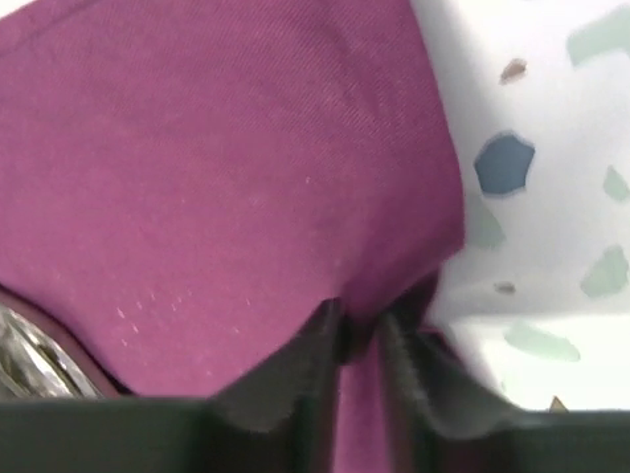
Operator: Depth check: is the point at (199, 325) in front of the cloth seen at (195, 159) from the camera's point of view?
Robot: No.
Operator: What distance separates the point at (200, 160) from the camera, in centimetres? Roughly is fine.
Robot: It's 14cm away.
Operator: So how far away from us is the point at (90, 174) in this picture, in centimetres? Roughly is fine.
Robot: About 15cm from the camera.
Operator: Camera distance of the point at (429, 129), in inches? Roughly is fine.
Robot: About 4in from the camera.
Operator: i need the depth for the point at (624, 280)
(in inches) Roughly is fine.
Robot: Roughly 4in.
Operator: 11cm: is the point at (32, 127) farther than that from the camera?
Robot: Yes.
